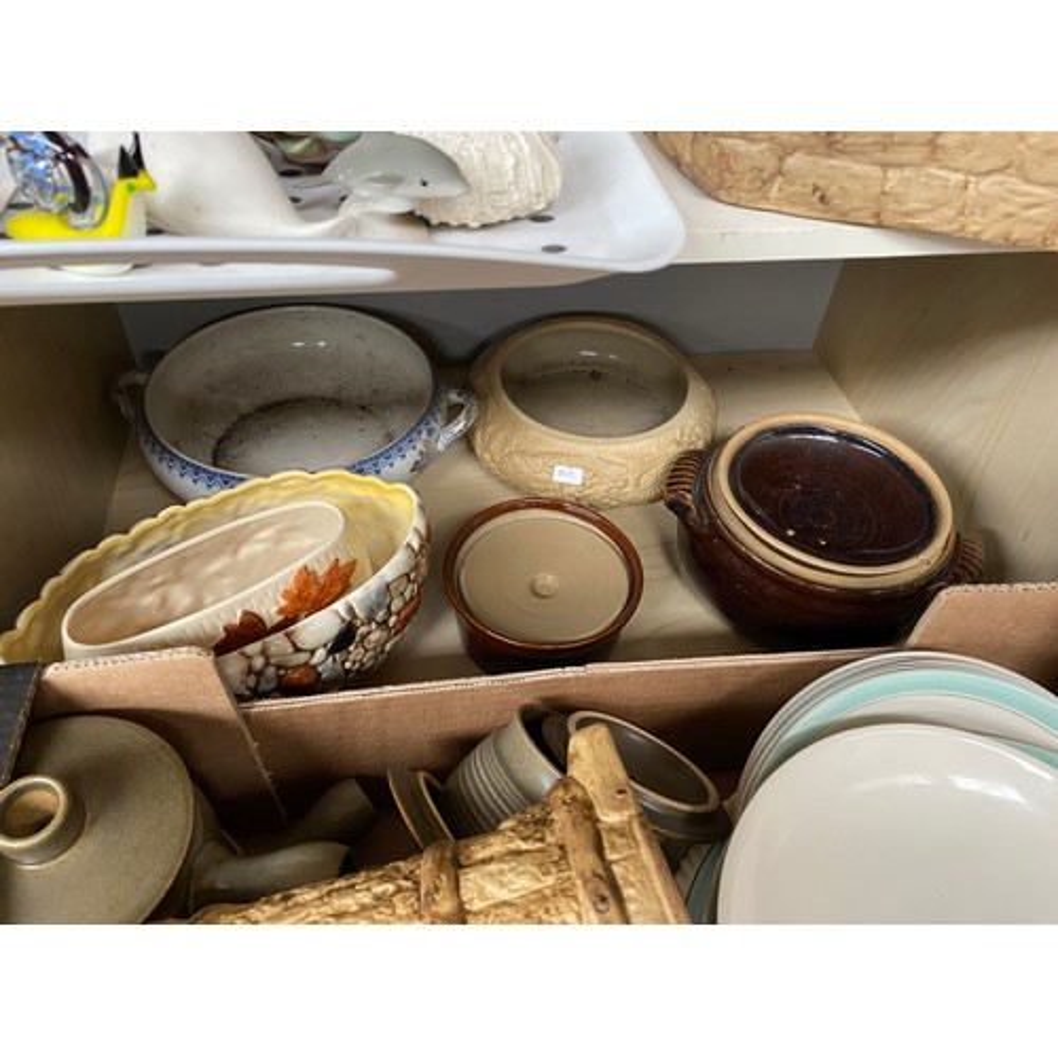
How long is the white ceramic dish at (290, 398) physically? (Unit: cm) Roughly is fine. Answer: Approx. 29 centimetres.
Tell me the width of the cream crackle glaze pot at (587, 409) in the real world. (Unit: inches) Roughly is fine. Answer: Approx. 8 inches.
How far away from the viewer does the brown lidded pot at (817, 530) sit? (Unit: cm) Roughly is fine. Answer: Approx. 94 centimetres.
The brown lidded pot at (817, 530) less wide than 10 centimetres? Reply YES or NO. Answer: NO.
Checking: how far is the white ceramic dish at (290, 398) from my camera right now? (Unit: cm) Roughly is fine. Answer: Approx. 106 centimetres.
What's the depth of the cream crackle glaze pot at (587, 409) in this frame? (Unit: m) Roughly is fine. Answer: Approx. 1.10 metres.
